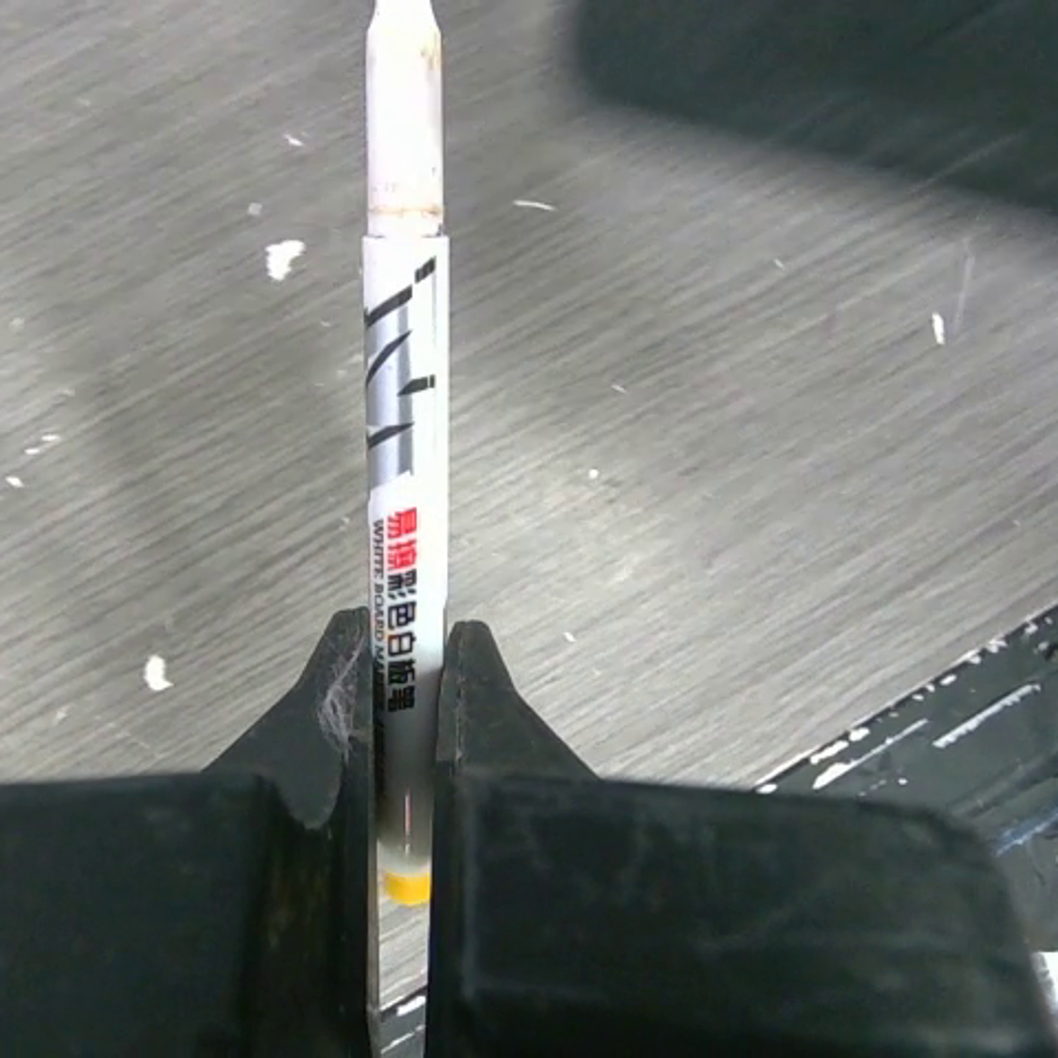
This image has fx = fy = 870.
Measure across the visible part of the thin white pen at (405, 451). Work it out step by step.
Actual size ≈ 1.0 cm
Opposite edges: (366, 451), (448, 451)
Size in pixels = 448 − 366 = 82 px
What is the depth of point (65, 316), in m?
0.20
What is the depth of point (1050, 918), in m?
0.27
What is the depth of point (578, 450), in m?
0.23
